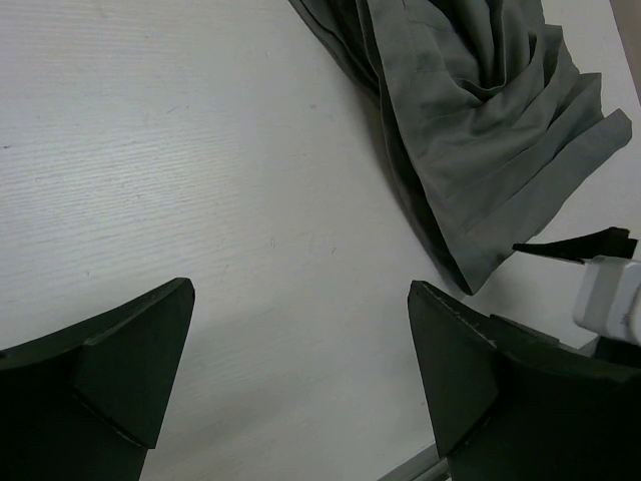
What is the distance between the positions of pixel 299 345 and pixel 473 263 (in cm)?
18.3

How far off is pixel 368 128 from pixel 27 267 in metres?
0.272

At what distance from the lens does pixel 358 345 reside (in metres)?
0.315

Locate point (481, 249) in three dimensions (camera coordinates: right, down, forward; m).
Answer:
(0.163, 0.005, 0.379)

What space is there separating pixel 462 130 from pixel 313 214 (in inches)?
7.27

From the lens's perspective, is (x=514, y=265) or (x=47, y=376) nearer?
(x=47, y=376)

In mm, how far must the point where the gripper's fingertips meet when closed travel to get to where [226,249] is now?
139

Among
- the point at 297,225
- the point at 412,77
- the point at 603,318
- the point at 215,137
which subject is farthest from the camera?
the point at 412,77

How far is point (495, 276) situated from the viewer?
39.8 cm

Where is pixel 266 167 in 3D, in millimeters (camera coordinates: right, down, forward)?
(-35, -58, 299)

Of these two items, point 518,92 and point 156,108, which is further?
point 518,92

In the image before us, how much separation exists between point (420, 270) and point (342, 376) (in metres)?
0.119

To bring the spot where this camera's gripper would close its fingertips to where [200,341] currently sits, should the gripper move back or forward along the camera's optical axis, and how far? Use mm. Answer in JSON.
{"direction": "forward", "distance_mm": 111}

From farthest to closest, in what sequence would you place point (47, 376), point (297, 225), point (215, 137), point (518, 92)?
point (518, 92), point (297, 225), point (215, 137), point (47, 376)

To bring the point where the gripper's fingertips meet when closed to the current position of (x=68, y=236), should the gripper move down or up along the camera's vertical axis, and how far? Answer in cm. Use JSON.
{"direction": "up", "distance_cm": 2.1}

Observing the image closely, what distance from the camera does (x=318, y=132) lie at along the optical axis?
1.066 feet

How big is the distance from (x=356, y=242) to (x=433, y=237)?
8.4 cm

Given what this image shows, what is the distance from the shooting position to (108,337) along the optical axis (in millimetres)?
90

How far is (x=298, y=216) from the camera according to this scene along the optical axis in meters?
0.306

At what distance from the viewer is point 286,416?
28.0cm

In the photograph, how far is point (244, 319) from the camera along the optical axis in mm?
276

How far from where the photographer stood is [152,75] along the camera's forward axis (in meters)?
0.269

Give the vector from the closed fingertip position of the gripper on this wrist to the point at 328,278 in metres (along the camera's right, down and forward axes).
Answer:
(0.017, 0.010, 0.161)

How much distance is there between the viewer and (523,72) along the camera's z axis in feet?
1.315

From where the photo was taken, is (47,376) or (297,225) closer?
(47,376)

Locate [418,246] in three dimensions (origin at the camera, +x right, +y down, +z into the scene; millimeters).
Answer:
(95, 2, 356)

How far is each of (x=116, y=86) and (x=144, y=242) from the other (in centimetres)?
10.5
